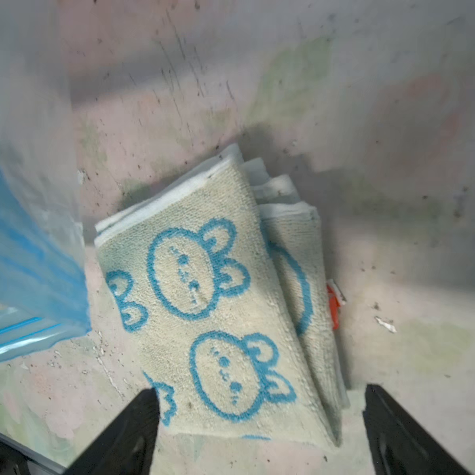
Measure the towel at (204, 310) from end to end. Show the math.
True size ≈ 14.0 cm
Opposite edges: (165, 193), (246, 436)
Size in the image = sqrt((246 - 165)^2 + (436 - 193)^2) = 256 px
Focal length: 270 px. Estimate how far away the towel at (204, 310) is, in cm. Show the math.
Distance from the camera = focal length * true size / size in the image = 270 * 14.0 / 256 = 14.8 cm
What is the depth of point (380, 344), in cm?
14.2
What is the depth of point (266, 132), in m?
0.142
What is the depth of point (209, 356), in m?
0.157
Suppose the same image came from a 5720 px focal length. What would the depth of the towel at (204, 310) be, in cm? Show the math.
Distance from the camera = focal length * true size / size in the image = 5720 * 14.0 / 256 = 312.8 cm
